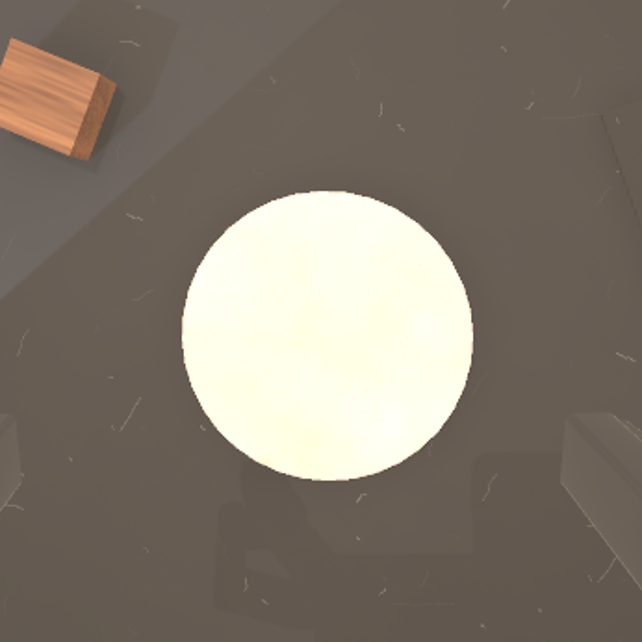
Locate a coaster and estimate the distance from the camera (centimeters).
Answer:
[327,336], 21.8 centimeters

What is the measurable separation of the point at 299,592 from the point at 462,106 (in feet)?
0.520

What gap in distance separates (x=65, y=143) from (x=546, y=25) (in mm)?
145

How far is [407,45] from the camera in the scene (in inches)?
8.28

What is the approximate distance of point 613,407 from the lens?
8.56 inches

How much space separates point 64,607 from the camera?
23.9 centimetres

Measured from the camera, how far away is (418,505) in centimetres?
22.5

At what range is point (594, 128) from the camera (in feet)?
0.685

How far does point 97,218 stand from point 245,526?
10.9 cm

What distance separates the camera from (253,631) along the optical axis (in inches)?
9.22

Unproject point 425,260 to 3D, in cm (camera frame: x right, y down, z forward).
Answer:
(3.1, -1.8, 21.3)

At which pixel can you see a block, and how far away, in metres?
(49, 101), 0.206 metres

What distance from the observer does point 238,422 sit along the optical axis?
0.731ft

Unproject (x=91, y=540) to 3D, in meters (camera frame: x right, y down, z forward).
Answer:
(-0.075, 0.072, 0.235)

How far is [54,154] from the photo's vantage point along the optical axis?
22.2cm
